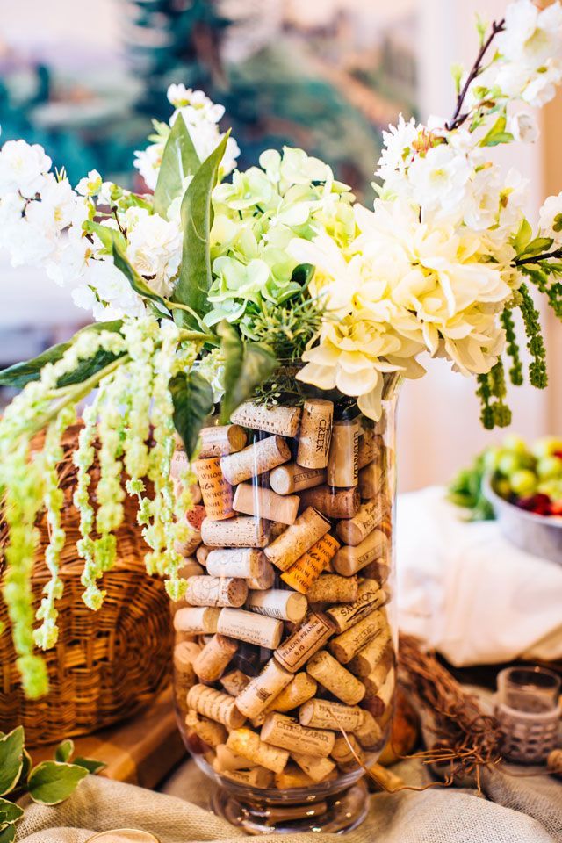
Can you estimate how far the glass vase seen at (290, 610) is from the wine cork seen at (297, 736)? In inches, please. Just the number.
3.1
How far from the camera would you say the glass vase is? In inches, please. Just the number.
26.8
At what distance from the camera does the magnolia leaf seen at (197, 240) appear? In inches, please. Just the number.
26.3
depth of the vase base
In inches, please. Just the number.
29.2
Could you tell me how far apart pixel (386, 290) and the magnolia leaf seen at (197, 240) really are? In inches, please. Just the number.
4.4
Distance of pixel (406, 151) from the lens? In inches, please. Just the number.
25.1
